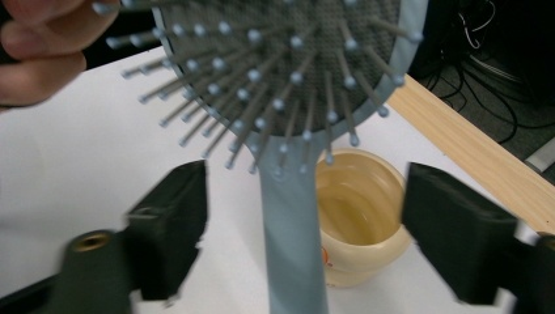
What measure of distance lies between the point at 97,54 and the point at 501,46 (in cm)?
170.0

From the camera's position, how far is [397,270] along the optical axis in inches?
11.05

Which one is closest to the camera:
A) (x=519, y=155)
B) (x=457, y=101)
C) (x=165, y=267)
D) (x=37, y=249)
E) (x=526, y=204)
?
(x=165, y=267)

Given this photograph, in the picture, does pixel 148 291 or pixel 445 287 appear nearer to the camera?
pixel 148 291

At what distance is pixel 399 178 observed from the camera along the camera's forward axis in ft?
0.744

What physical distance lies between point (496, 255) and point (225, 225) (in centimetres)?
26.9

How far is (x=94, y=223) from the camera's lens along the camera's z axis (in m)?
0.308

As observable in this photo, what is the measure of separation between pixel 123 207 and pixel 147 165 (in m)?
0.057

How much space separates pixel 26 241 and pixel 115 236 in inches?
13.20

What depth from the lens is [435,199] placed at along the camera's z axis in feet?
0.258

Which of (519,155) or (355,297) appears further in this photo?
(519,155)

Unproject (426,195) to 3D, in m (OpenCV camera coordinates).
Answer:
(0.043, 0.011, 0.082)

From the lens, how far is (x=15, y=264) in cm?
28.4

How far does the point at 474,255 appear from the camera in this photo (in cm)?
6.6

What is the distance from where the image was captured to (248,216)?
0.313 m

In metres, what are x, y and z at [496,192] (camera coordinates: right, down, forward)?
(0.272, 0.045, 0.350)

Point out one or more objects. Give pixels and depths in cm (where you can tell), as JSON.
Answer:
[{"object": "cup", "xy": [356, 219], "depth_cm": 29.2}, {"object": "handle", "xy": [292, 236]}]

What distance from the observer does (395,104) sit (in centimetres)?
43.1
